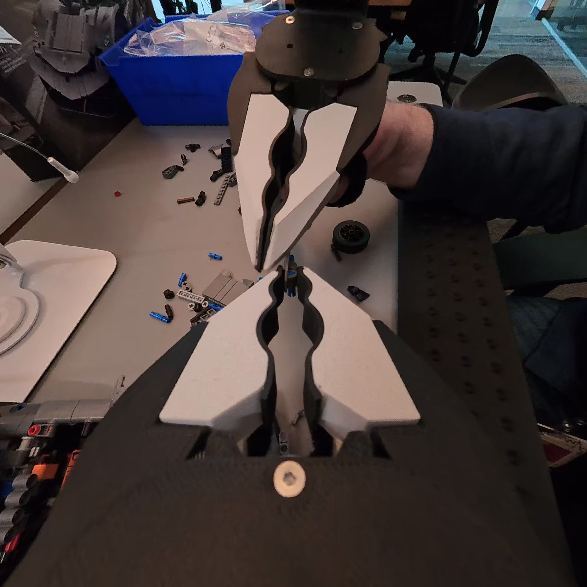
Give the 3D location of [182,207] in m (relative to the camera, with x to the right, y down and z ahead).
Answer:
(-0.158, -0.120, 0.368)

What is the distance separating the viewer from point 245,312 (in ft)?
0.323

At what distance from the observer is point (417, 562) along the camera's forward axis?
3.9 centimetres

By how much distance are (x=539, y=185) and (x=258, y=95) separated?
0.978 feet

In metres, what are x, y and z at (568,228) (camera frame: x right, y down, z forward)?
(0.311, -0.073, 0.301)

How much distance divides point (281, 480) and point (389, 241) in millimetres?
311

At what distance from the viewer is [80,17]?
39.2 centimetres

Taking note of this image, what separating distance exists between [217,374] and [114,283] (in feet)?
0.967

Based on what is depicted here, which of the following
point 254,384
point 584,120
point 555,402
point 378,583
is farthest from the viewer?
point 555,402

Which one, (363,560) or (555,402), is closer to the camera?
(363,560)

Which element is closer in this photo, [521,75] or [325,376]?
[325,376]

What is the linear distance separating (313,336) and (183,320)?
8.29 inches

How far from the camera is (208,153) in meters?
0.437

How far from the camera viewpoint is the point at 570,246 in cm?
41.1

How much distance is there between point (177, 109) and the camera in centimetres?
46.5

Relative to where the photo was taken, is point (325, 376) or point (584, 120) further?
point (584, 120)

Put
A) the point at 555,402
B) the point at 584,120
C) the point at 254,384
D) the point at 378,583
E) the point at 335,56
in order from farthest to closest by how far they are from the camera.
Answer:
the point at 555,402 → the point at 584,120 → the point at 335,56 → the point at 254,384 → the point at 378,583

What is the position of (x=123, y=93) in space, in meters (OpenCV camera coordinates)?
(-0.292, -0.341, 0.450)

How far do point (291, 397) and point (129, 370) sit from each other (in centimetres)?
15.6

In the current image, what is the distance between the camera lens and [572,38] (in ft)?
8.063

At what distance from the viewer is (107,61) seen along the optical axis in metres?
0.419

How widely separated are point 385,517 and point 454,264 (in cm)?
28.2

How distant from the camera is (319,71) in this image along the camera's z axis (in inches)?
5.84
